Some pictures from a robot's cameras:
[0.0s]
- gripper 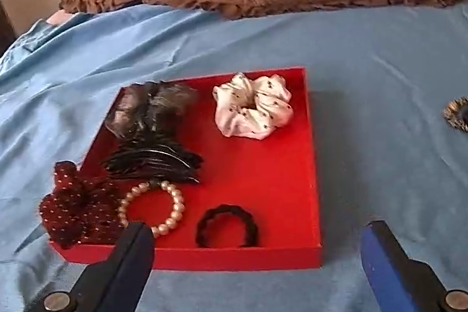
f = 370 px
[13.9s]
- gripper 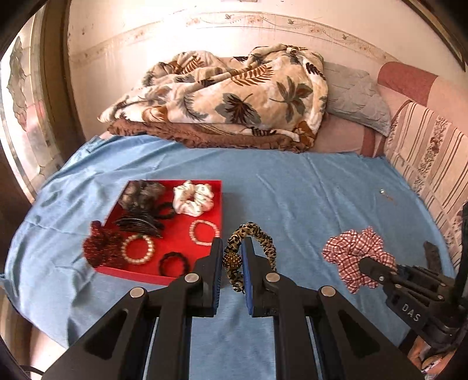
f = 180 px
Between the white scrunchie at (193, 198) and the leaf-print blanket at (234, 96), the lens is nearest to the white scrunchie.
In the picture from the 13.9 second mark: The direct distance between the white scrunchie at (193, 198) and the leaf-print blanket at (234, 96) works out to 35.0 cm.
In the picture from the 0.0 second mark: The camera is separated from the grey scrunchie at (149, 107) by 38.1 cm.
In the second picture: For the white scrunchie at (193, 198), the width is 8.1 cm.
